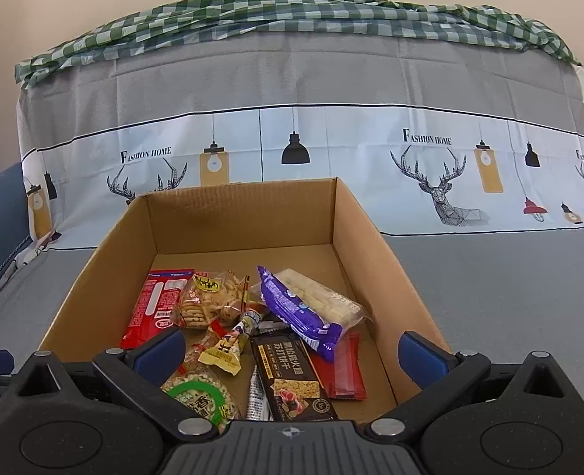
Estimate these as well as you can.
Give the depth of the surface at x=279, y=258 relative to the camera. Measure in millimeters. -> 457 mm
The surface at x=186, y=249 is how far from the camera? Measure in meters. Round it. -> 0.47 m
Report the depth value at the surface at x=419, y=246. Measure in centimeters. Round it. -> 51 cm
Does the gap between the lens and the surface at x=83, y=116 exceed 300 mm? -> Yes
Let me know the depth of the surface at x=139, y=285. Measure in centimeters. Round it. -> 39 cm
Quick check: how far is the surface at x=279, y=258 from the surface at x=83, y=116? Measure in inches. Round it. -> 22 in
